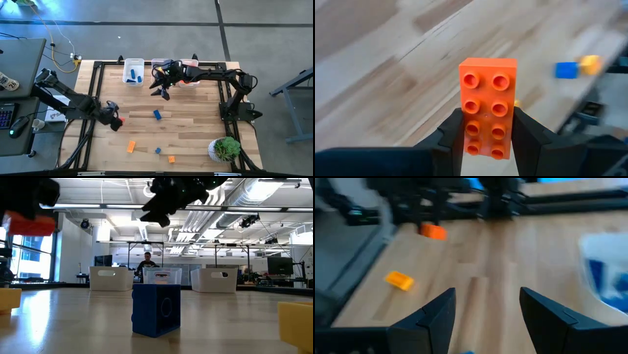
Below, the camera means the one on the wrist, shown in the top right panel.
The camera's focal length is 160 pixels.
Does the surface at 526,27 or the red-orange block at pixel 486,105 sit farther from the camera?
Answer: The surface at 526,27.
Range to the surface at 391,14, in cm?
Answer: 17.3 centimetres.
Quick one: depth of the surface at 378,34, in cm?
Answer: 16.9 centimetres.
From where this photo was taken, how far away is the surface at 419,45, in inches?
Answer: 7.5 inches.
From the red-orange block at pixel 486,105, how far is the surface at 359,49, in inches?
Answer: 6.0 inches.
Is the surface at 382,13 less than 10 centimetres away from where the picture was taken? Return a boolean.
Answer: False
